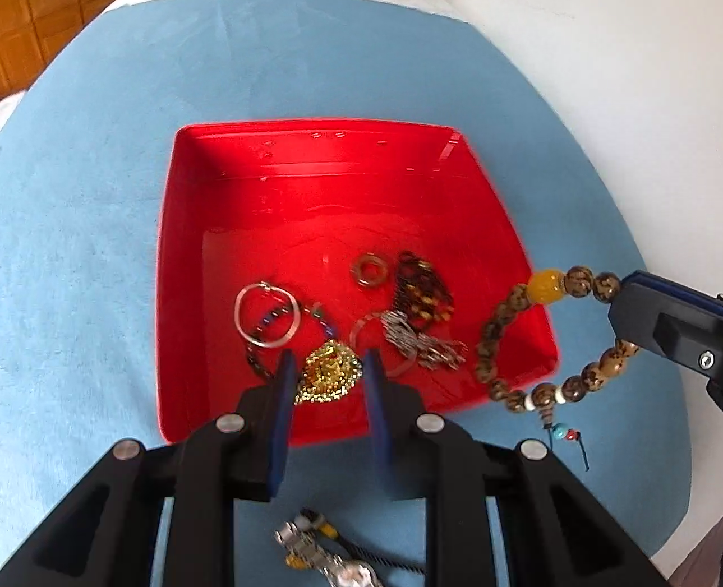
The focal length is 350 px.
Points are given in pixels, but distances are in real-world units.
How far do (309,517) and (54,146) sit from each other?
1.460ft

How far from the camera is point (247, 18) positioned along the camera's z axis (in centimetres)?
44.9

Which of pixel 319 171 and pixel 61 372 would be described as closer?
pixel 61 372

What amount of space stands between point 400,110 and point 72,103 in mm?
438

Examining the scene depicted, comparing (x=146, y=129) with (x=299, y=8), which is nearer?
(x=146, y=129)

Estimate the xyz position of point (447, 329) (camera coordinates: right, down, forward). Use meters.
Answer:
(0.068, 0.028, 0.269)

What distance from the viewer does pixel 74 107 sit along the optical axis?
28.2 centimetres

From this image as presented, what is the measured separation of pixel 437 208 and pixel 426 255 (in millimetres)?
58

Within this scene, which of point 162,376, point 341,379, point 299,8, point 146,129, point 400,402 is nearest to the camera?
point 400,402

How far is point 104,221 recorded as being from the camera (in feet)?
0.77

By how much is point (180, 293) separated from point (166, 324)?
3.3 centimetres

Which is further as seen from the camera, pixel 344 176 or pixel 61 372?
pixel 344 176

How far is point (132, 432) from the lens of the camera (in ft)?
0.58

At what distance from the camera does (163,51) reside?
36.1 cm

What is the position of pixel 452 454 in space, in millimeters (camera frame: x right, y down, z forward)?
(20, 34, 67)

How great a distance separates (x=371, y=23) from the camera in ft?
1.72

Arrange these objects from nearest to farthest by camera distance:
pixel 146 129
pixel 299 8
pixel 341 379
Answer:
pixel 341 379 → pixel 146 129 → pixel 299 8

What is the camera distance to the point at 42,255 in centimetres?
20.5

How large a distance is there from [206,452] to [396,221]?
266mm

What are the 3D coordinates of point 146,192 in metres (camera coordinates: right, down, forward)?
(-0.188, -0.089, 0.256)

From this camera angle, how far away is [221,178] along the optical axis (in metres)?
0.27

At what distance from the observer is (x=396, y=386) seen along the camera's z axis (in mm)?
99

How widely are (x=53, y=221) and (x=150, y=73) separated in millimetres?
255
